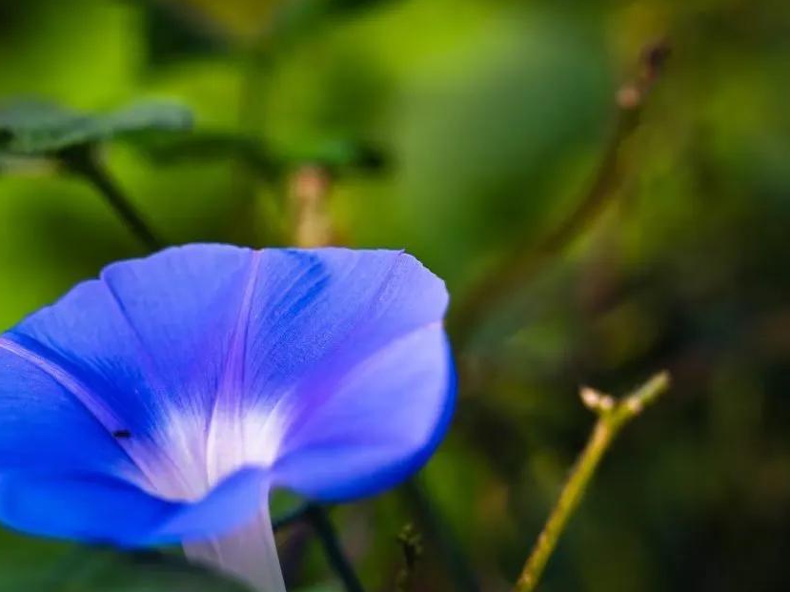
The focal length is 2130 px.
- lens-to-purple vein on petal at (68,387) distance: 0.233 m.
